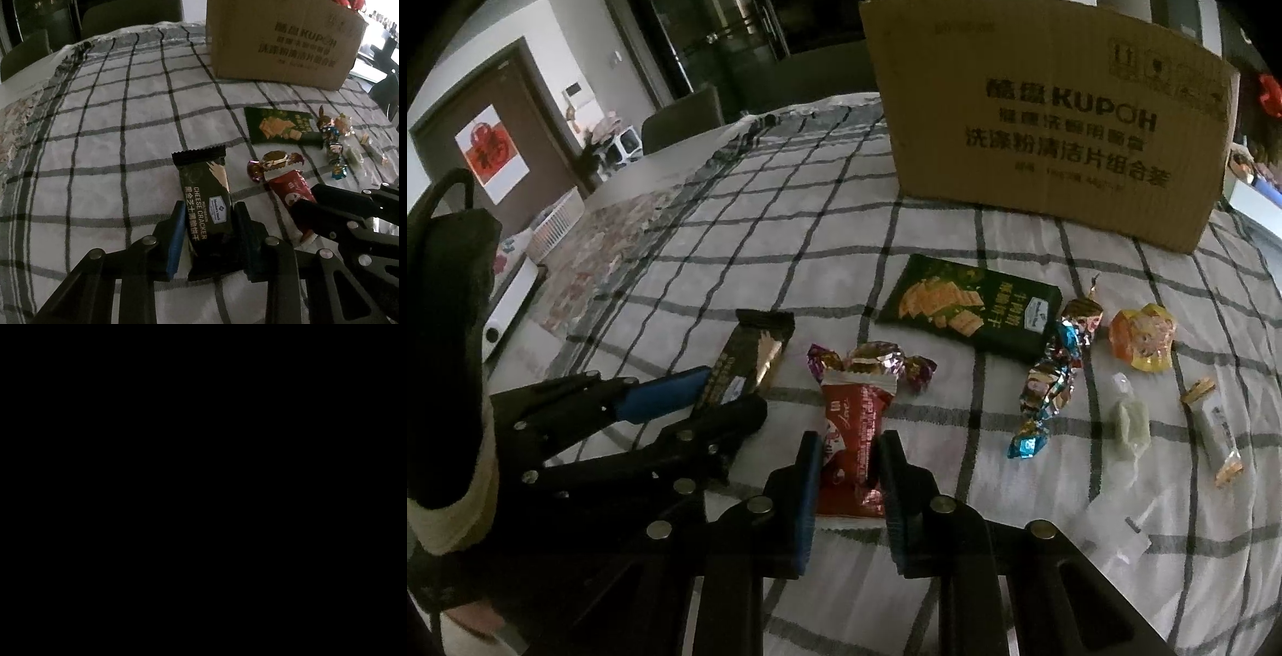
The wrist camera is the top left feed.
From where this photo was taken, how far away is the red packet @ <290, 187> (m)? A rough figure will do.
0.12

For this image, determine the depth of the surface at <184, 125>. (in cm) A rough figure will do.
18

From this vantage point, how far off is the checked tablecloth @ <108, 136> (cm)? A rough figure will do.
18

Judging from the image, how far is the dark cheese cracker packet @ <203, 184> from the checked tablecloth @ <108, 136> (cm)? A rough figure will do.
12

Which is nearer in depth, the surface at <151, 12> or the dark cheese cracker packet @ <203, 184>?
dark cheese cracker packet @ <203, 184>

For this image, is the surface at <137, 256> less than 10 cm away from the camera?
yes

